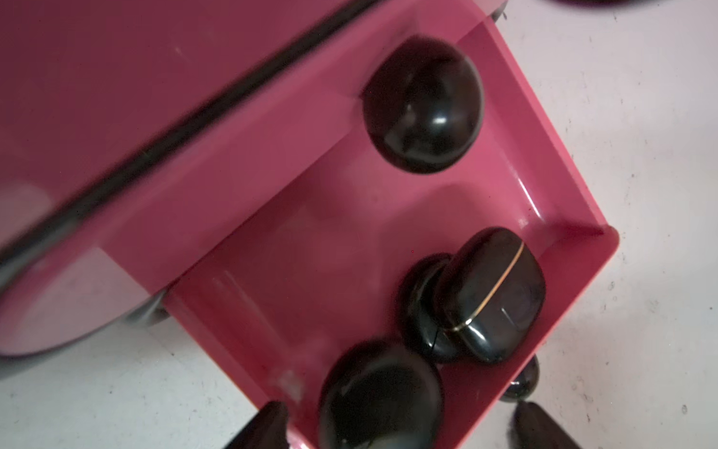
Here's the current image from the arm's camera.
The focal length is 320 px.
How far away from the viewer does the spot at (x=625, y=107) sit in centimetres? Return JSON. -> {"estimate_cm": 20.9}
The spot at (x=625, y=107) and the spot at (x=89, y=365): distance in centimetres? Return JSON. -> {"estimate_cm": 33.2}
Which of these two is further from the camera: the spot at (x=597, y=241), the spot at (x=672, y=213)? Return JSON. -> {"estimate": "spot at (x=672, y=213)"}
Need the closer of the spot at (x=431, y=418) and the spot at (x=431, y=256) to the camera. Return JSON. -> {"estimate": "spot at (x=431, y=418)"}
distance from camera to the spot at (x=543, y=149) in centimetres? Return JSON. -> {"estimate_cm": 15.9}
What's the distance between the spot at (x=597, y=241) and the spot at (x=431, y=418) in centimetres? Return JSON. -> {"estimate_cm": 12.1}
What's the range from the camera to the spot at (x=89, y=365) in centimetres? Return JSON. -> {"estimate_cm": 14.5}
